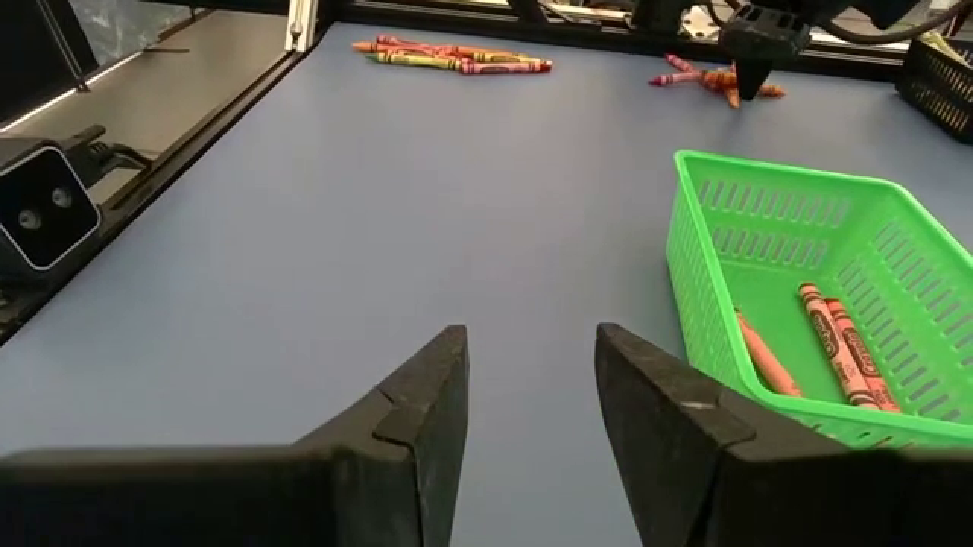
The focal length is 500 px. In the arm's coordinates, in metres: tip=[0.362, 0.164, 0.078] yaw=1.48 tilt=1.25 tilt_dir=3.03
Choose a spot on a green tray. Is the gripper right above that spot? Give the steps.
Green tray: at (823, 289)
Spot straight below the gripper: (502, 525)
Error right in the picture: about 0.173 m
Error up in the picture: about 0.123 m
Picture right, in the arm's axes = (cos(yaw), sin(yaw)) = (cos(1.48), sin(1.48)) = (0.091, 0.996)
Picture up, in the arm's axes = (-sin(yaw), cos(yaw)) = (-0.996, 0.091)
Move = error right * picture right + error up * picture up = 0.173 * (0.091, 0.996) + 0.123 * (-0.996, 0.091) = (-0.107, 0.184) m
Target = tip + move = (0.362, 0.164) + (-0.107, 0.184) = (0.255, 0.348) m
Distance to move = sqrt((-0.107)^2 + 0.184^2) = 0.213 m
Lined up (within 0.02 m)? 0.213 >= 0.02, so no
